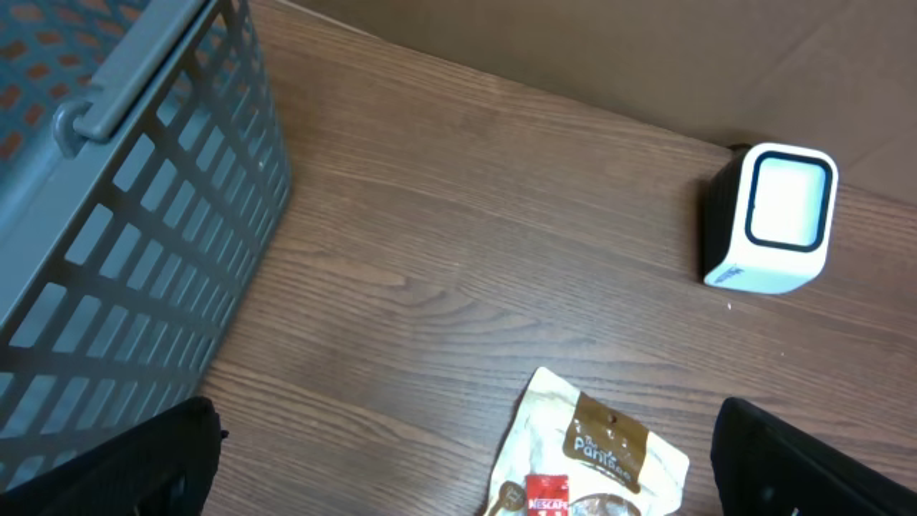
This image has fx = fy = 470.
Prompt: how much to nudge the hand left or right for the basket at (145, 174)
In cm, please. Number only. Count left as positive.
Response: 14.4

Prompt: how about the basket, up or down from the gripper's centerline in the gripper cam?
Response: up

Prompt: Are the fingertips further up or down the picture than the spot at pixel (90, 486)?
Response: up

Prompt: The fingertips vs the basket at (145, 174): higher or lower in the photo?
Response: lower

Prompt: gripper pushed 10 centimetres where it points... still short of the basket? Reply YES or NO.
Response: YES

